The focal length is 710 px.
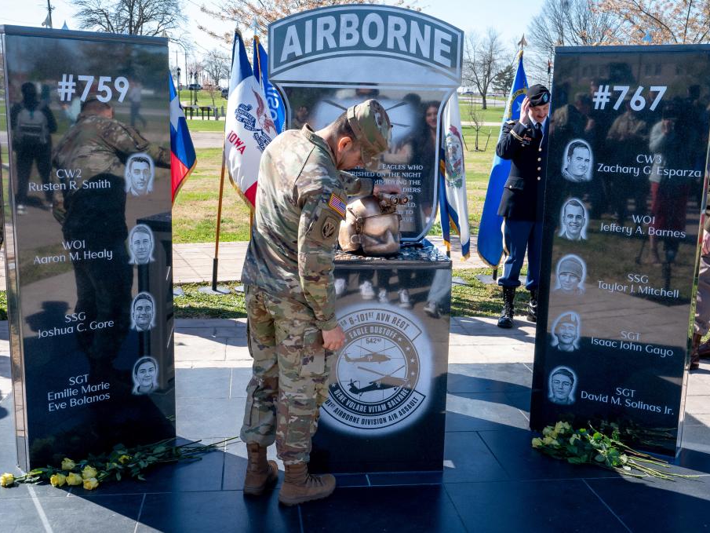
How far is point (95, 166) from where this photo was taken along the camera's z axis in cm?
345

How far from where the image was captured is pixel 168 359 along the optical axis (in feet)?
12.7

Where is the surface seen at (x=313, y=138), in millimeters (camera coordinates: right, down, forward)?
(-180, -553, 3087)

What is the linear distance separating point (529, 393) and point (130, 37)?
10.8 ft

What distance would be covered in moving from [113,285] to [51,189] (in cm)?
57

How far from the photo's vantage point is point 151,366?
3.82 m

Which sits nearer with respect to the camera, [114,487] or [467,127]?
[114,487]

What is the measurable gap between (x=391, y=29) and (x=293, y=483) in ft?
7.85

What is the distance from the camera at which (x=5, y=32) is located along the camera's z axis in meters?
3.08

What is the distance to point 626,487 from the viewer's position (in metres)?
3.58

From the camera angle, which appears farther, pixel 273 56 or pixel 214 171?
pixel 214 171

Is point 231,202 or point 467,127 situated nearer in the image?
point 231,202

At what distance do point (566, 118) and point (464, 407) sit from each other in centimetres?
190

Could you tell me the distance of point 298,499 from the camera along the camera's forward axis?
3349 mm

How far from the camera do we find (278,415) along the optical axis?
333cm

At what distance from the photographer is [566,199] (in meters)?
3.94

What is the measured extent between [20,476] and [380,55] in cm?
284

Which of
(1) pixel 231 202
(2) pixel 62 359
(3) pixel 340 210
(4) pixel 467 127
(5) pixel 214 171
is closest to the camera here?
(3) pixel 340 210

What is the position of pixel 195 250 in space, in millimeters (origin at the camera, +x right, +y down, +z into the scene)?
(-2074, -204, 9303)

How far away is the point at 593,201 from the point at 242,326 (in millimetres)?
3390

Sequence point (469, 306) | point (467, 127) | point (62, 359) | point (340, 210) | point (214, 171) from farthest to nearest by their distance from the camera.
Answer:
point (467, 127), point (214, 171), point (469, 306), point (62, 359), point (340, 210)

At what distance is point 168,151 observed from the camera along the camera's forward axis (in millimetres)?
3667

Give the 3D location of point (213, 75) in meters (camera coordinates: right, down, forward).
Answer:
(-7.83, -10.58, 39.62)
